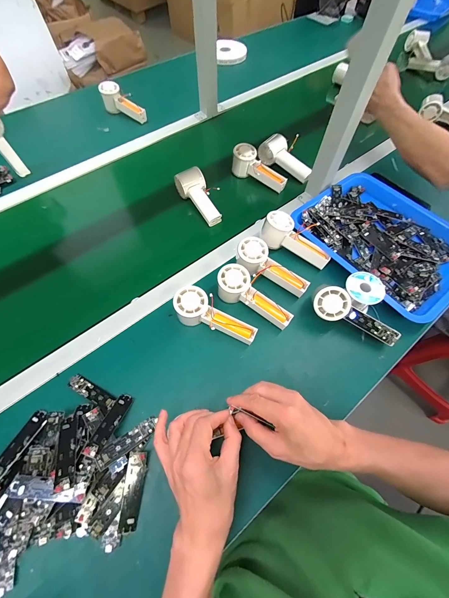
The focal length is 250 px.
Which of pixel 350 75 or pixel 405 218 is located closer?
pixel 350 75

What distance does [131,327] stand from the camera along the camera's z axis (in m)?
0.464

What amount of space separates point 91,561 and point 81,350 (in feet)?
0.934

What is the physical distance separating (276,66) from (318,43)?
0.673 ft

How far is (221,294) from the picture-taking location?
1.565ft

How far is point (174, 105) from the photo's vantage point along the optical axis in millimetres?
894

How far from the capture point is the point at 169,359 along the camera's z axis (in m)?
0.442

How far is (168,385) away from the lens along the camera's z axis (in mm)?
423

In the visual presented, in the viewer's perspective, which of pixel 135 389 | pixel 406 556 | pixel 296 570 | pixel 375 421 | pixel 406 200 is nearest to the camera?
pixel 406 556

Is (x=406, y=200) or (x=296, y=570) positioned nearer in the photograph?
(x=296, y=570)

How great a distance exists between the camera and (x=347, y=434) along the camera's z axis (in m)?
0.313

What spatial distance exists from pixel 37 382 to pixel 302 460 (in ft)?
1.407

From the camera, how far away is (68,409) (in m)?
0.395

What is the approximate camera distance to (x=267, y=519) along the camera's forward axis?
381mm

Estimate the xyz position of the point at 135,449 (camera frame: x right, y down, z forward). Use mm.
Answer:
(-130, 219, 366)

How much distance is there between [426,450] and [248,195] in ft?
2.159

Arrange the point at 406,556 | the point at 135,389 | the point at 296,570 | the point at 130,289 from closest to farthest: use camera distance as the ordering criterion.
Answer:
the point at 406,556 → the point at 296,570 → the point at 135,389 → the point at 130,289

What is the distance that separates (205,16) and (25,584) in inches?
43.28

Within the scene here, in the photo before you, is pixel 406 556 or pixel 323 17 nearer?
pixel 406 556

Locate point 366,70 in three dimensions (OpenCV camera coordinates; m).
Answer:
(0.223, -0.359, 0.394)

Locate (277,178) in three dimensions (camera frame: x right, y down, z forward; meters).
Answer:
(0.131, -0.298, 0.622)

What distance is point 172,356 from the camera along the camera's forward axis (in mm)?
444

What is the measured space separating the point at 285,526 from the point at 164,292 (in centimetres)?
41.5
